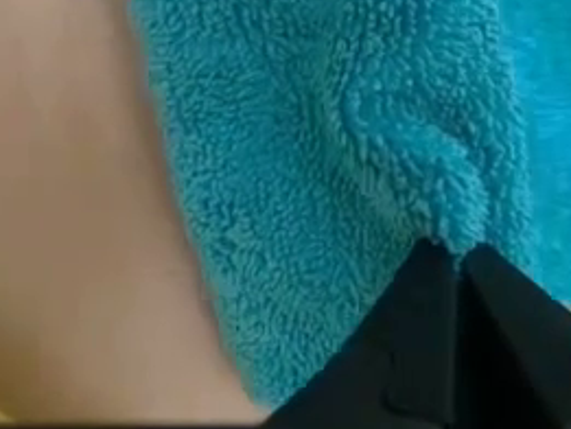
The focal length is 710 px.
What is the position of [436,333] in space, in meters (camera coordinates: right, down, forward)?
(0.015, 0.012, 0.071)

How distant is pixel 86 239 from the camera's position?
147 mm

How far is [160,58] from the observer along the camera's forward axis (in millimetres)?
139

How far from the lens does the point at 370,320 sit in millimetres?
76

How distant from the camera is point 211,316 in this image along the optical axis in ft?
0.52

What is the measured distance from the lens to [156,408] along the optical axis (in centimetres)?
15.9

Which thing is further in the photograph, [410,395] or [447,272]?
[447,272]

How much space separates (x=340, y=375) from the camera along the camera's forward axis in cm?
6.6

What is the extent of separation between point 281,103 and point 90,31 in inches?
1.51

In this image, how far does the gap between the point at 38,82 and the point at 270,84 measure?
43 mm

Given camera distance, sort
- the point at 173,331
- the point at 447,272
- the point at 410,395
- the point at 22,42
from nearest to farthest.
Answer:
1. the point at 410,395
2. the point at 447,272
3. the point at 22,42
4. the point at 173,331

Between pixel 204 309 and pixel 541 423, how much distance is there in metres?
0.10

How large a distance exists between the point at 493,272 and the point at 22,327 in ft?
0.32

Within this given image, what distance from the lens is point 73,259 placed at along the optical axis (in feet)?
0.48

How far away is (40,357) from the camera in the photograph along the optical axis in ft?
0.49

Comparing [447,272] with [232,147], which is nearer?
[447,272]

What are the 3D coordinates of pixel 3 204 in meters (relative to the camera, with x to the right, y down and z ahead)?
(-0.051, -0.002, 0.141)
